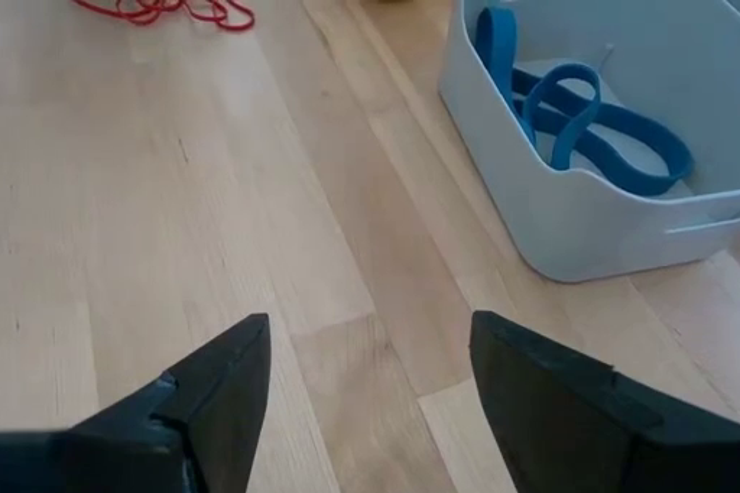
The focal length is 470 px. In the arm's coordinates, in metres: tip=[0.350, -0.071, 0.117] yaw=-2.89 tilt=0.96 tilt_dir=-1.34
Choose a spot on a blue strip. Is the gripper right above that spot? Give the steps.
Blue strip: pixel (567, 123)
Going straight down, the gripper lands at: (337, 454)
Gap right in the picture ≈ 0.153 m
Gap up in the picture ≈ 0.198 m
Picture right, in the arm's axes = (cos(yaw), sin(yaw)) = (cos(-2.89), sin(-2.89)) = (-0.969, -0.249)
Picture up, in the arm's axes = (-sin(yaw), cos(yaw)) = (0.249, -0.969)
Move = gap right × picture right + gap up × picture up = 0.153 × (-0.969, -0.249) + 0.198 × (0.249, -0.969) = (-0.099, -0.230) m
Goal = tip + move = (0.350, -0.071) + (-0.099, -0.230) = (0.251, -0.301) m
Length of the move = √((-0.099)² + (-0.230)²) = 0.250 m
Lined up (within 0.02 m)? 0.250 ≥ 0.02, so no
